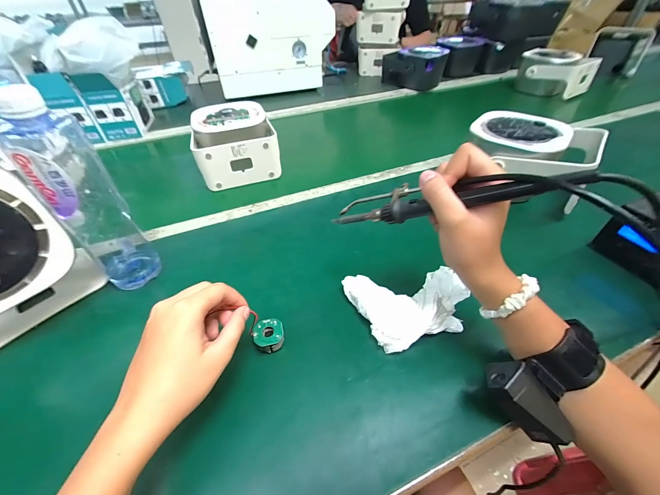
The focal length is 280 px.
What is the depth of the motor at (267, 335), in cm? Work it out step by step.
Edge pixels: (267, 318), (267, 353)
True size ≈ 3.7 cm
Size in pixels = 353 - 318 = 35 px
Distance from the camera = focal length * true size / size in pixels = 280 * 3.7 / 35 = 29.6 cm
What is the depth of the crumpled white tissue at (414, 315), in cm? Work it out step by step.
Edge pixels: (352, 304), (470, 291)
True size ≈ 13.3 cm
Size in pixels = sqrt((470 - 352)^2 + (304 - 291)^2) = 119 px
Distance from the camera = focal length * true size / size in pixels = 280 * 13.3 / 119 = 31.3 cm
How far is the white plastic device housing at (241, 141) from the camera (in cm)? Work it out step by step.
Edge pixels: (190, 146), (279, 146)
True size ≈ 18.4 cm
Size in pixels = 279 - 190 = 89 px
Distance from the camera = focal length * true size / size in pixels = 280 * 18.4 / 89 = 57.9 cm
